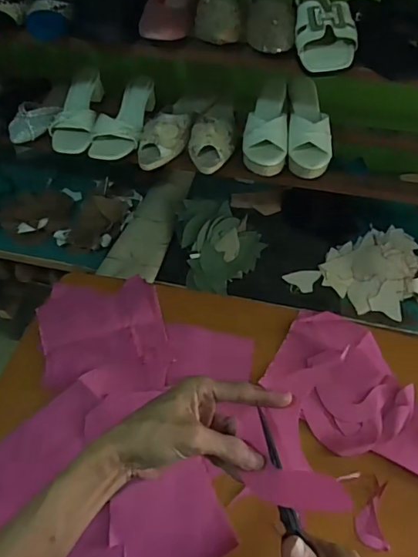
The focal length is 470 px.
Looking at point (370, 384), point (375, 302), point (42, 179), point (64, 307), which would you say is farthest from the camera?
point (42, 179)

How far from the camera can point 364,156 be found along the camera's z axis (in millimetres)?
1227

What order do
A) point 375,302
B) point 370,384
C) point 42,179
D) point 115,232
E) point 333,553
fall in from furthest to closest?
point 42,179
point 115,232
point 375,302
point 370,384
point 333,553

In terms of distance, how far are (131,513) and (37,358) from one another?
0.999ft

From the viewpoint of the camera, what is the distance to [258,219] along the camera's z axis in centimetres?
113.9

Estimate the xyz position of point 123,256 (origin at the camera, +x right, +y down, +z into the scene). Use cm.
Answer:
(-18.7, -4.8, 103.2)

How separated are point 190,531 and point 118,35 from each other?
2.430 feet

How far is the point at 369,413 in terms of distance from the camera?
2.559 feet

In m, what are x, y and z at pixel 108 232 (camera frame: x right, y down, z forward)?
(-0.239, -0.110, 1.118)

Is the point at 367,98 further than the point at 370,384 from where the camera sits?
Yes

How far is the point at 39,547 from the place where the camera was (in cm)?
36.3

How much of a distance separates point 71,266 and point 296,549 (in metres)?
0.873

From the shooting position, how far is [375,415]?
0.775m

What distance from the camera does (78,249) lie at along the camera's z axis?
1098 mm

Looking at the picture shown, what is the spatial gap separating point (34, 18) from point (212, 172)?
0.389 metres

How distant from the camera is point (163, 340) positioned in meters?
0.853

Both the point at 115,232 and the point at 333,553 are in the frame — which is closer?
the point at 333,553

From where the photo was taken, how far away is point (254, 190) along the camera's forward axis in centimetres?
125.1

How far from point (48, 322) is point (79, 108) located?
450 millimetres

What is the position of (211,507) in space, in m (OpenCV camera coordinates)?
(0.004, 0.336, 0.710)

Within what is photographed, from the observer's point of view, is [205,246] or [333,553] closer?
[333,553]

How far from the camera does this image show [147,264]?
41.11 inches

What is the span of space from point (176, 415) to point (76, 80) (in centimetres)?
84.7
